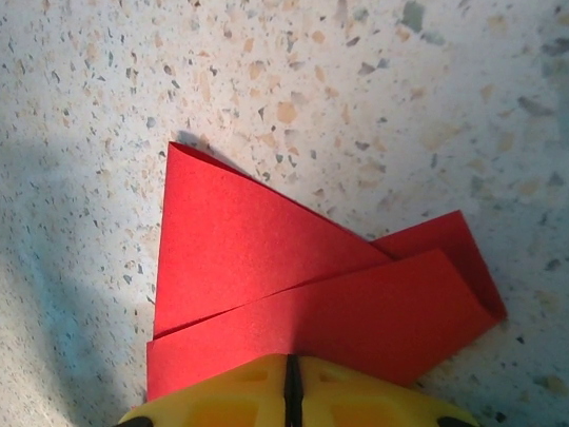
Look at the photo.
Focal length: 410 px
The spot at (327, 169): more than 20 centimetres from the lens or not? Yes or no?

No

distance camera the spot at (372, 264)

7.3 centimetres

As seen in the photo, which lies farther from the camera: the spot at (356, 237) or the spot at (117, 129)?

The spot at (117, 129)

At what distance from the camera does the spot at (249, 109) appear?

8.2 centimetres

Let me know the depth of the spot at (254, 143).

8.4 centimetres

the depth at the spot at (262, 191)?

8.4 centimetres

